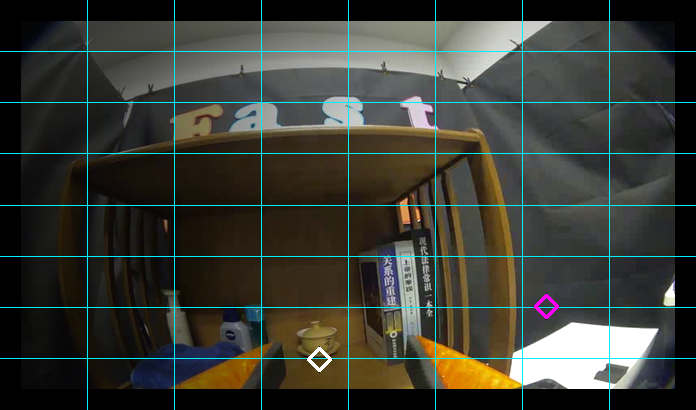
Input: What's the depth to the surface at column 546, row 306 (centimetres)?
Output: 85 cm
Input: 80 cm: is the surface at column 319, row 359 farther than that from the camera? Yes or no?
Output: no
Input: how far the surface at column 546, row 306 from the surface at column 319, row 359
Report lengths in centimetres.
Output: 109 cm
